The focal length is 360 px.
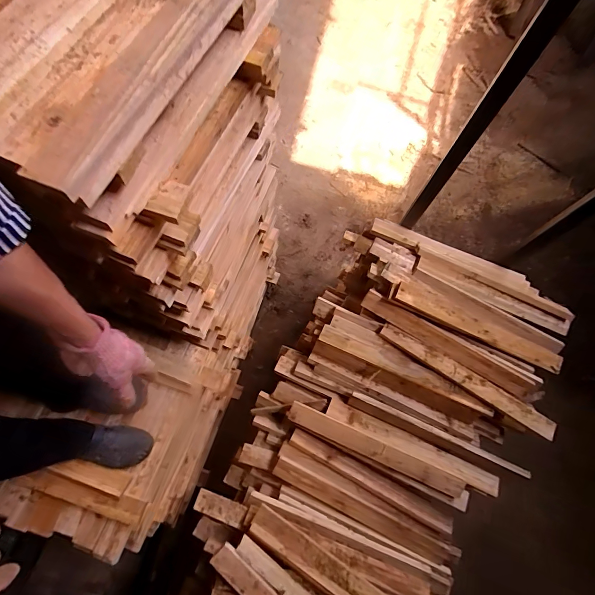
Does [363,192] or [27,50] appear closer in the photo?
[27,50]

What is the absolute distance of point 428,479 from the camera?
971 mm

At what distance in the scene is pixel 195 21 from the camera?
1.436ft

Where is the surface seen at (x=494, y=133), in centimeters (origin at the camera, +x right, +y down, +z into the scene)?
(108.7, -90.7, 201.7)

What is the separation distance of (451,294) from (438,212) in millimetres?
950

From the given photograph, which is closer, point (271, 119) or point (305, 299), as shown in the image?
point (271, 119)

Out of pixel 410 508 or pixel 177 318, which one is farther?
pixel 410 508

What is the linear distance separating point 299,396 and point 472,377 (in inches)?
18.97

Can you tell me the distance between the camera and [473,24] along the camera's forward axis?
2.157 meters

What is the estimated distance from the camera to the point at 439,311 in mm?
980

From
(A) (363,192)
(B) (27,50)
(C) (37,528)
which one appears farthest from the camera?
(A) (363,192)

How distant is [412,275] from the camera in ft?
3.412

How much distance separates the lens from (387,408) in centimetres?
100.8

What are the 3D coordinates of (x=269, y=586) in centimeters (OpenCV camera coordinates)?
(-6.3, 65.0, 82.2)

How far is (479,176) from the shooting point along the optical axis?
194.2 cm

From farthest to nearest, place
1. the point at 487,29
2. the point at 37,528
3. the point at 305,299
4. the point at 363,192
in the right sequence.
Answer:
1. the point at 487,29
2. the point at 363,192
3. the point at 305,299
4. the point at 37,528

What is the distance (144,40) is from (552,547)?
1.871 metres

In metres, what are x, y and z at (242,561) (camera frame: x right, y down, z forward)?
(-0.124, 0.599, 0.827)

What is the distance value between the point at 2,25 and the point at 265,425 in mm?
1003

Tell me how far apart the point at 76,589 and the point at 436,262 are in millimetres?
1547

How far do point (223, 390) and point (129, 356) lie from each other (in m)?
0.804

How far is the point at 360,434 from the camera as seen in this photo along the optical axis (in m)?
1.008

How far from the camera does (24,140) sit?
36.0 cm
